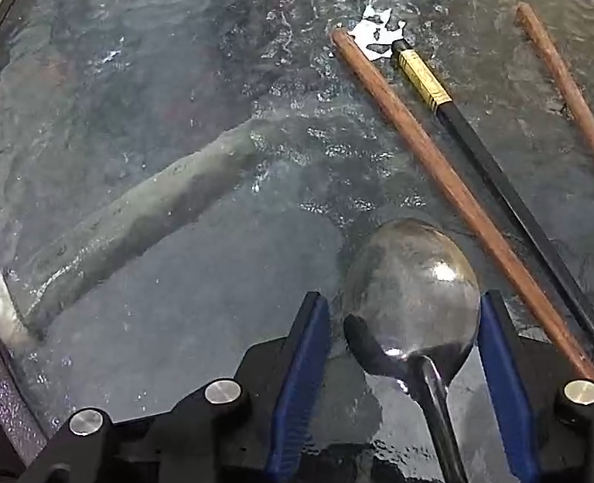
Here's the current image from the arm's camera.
[INFO] 3D distance between the spot at [438, 283] and the spot at [104, 308]: 10.3 cm
[INFO] 3D distance between the spot at [98, 162] and the spot at [27, 292]: 5.7 cm
[INFO] 3D distance between the spot at [71, 278] and the spot at [90, 192]: 3.4 cm
[INFO] depth of the spot at [104, 308]: 14.5 cm
[INFO] nearest pick (the spot at [438, 283], the spot at [98, 162]): the spot at [438, 283]
[INFO] the spot at [71, 278] camera distance: 15.1 cm
